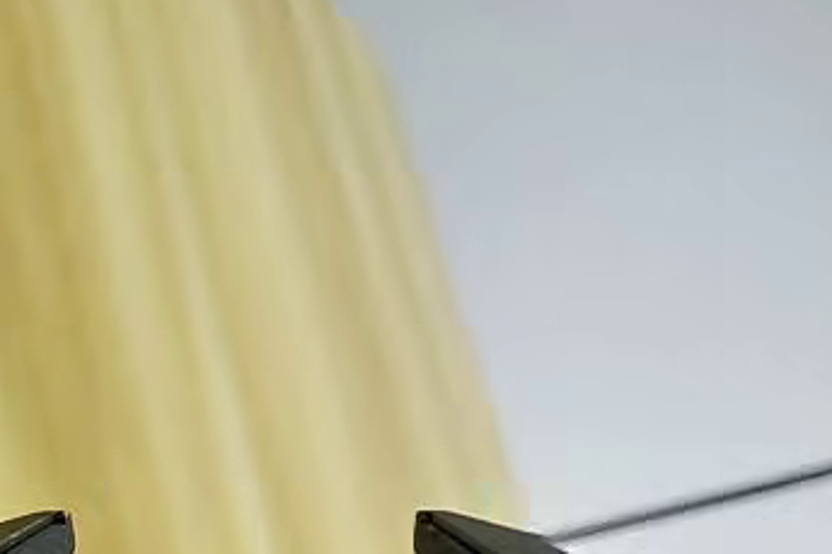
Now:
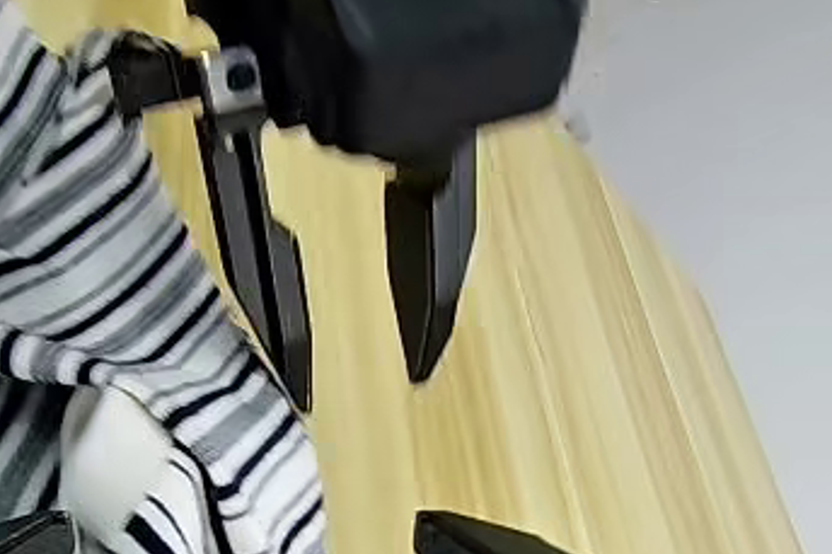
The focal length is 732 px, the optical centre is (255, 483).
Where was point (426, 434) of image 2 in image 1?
[46, 185]
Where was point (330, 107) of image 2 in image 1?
out of view
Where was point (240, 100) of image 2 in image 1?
out of view
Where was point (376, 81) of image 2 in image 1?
out of view
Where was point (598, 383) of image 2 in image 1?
[310, 170]
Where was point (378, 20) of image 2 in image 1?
out of view
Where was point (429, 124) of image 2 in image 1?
out of view
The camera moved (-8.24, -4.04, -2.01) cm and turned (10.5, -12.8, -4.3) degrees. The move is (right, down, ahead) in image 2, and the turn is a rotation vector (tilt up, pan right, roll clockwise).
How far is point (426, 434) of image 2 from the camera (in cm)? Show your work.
Same point in image 1: (46, 185)
Lens distortion: small
Without the rotation = (46, 185) rotated by (-10.5, 12.8, 4.3) degrees = (238, 332)
Parallax in x = 238 - 426 = -188 px
Pixels from centre = 238 - 255 = -17 px
Depth = (focal length * move right - pixels from centre * move ahead) / parallax = (732 * (-8.24) - (-17) * (-2.01)) / (-188) = (-6031.68 - 34.17) / (-188) = -6065.85 / (-188) = 32.3 cm
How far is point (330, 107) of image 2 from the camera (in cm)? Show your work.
Same point in image 1: out of view, so can't triangulate
Estimated depth: about 13.2 cm
